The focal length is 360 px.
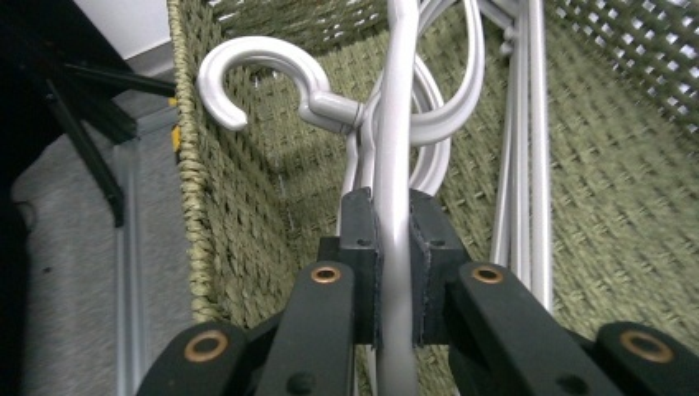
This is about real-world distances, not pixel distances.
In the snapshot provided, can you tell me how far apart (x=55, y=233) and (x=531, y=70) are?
1.316 m

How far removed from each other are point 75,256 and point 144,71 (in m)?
0.709

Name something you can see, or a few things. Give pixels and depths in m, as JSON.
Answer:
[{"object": "basket wall", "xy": [248, 230], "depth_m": 0.161}]

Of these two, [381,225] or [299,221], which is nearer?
[381,225]

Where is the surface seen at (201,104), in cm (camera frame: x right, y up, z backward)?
(-6.8, 4.3, -16.3)

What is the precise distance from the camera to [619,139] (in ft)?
0.730

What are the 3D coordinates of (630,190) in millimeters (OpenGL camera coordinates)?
(164, 4, -207)

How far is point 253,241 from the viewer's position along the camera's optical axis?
0.162m

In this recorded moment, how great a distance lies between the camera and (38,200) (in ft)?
3.735

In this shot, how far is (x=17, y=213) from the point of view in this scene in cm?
107.0

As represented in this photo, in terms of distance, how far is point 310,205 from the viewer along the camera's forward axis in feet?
0.804

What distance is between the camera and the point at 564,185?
8.50 inches

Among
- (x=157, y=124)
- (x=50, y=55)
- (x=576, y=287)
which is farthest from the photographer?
(x=157, y=124)

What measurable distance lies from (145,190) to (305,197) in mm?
1014

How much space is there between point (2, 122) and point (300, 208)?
122.2 centimetres

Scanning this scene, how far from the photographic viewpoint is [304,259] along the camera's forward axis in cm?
22.6

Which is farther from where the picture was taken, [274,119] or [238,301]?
[274,119]

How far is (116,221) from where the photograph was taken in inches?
40.80
